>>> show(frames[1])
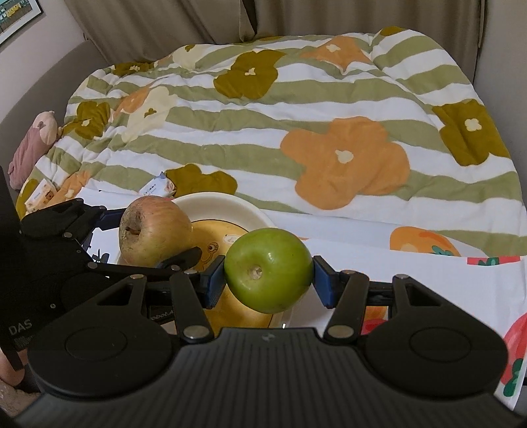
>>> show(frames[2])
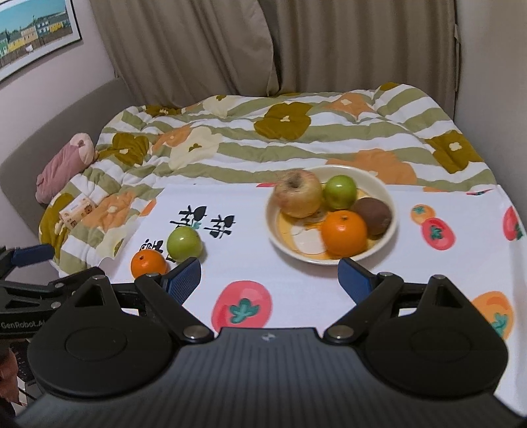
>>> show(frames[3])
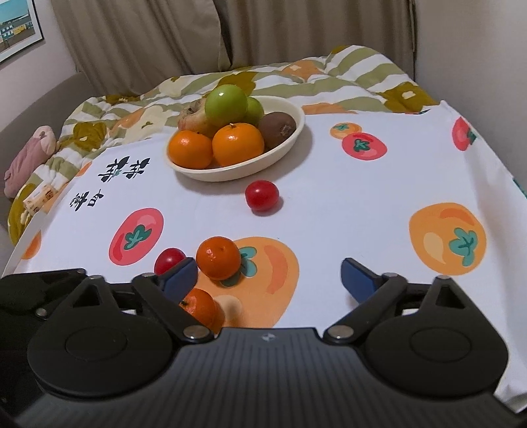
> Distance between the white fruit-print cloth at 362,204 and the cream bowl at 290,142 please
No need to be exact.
11 centimetres
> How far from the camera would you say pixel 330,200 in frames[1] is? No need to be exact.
47 centimetres
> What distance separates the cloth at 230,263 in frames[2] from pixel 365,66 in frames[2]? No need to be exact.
128 centimetres
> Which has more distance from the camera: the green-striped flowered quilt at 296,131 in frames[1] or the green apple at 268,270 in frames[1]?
The green-striped flowered quilt
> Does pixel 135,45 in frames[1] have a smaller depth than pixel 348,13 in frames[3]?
No
